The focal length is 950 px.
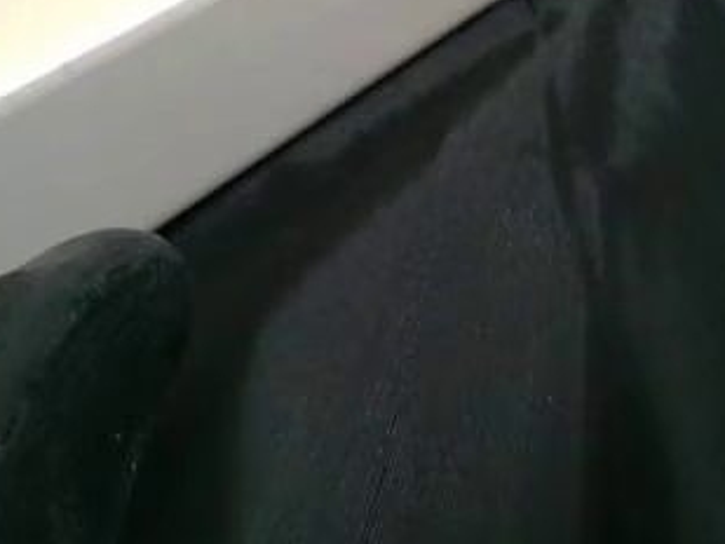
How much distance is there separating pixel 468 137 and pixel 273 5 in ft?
0.141

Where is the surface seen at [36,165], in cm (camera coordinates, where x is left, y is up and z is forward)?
(4.0, 1.3, 11.6)

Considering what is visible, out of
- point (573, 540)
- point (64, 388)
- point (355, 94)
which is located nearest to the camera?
point (64, 388)

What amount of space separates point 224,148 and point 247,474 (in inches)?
2.00

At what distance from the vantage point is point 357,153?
15.8cm

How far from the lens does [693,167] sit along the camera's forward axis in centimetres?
15.1

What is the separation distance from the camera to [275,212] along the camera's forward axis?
15.0 cm

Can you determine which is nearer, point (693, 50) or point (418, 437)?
point (418, 437)

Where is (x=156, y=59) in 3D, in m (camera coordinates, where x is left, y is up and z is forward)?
(0.027, 0.028, 0.121)

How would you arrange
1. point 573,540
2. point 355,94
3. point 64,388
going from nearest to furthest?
1. point 64,388
2. point 573,540
3. point 355,94

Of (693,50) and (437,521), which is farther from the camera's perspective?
(693,50)

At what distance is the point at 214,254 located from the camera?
0.145 meters

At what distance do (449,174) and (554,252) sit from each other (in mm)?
23

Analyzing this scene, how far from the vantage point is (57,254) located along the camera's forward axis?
0.095m

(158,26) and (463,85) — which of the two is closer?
(158,26)

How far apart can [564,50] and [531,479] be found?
0.090 metres

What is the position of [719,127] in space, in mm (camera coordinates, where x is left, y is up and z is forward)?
(-61, 25, 158)

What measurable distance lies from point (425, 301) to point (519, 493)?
31 mm

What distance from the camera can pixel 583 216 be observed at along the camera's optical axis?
0.145 m

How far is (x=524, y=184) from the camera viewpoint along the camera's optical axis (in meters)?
0.150

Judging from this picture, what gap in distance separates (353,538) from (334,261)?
0.043 metres

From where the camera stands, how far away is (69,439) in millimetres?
73

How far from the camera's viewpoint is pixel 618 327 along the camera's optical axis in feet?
0.426
